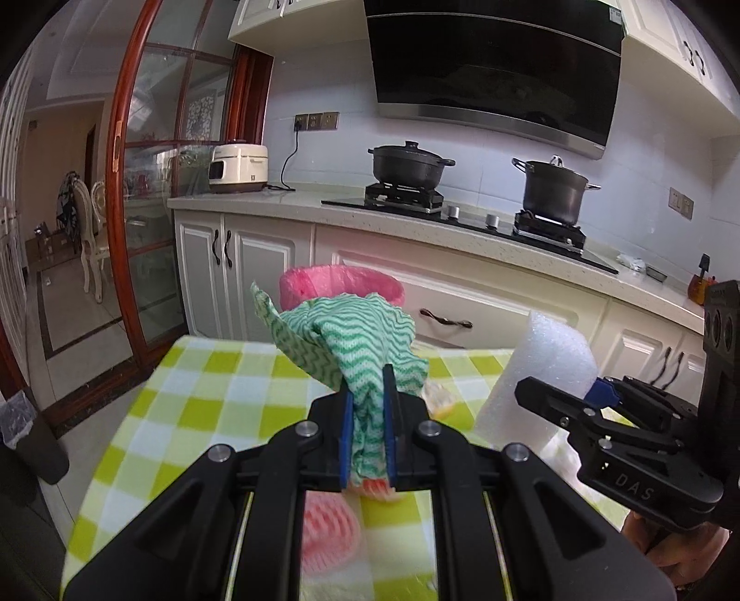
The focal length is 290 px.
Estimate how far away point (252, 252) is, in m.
0.840
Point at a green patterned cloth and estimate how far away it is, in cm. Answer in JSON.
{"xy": [345, 334], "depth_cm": 11.4}
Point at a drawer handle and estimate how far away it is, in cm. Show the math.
Location: (425, 311)
Opposite edges: (419, 312), (472, 327)
Apparent span = sqrt((472 - 419)^2 + (327 - 312)^2) = 55 px
True span: about 13.1 cm
Distance = focal length * true span / apparent span = 290 * 13.1 / 55 = 69.1 cm
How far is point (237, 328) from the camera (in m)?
1.016
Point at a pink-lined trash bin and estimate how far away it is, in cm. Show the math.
Location: (322, 276)
Opposite edges: (279, 288), (401, 283)
Apparent span = sqrt((401 - 279)^2 + (288 - 283)^2) = 122 px
True span: about 25.3 cm
Distance = focal length * true span / apparent span = 290 * 25.3 / 122 = 60.1 cm
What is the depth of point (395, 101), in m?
0.901
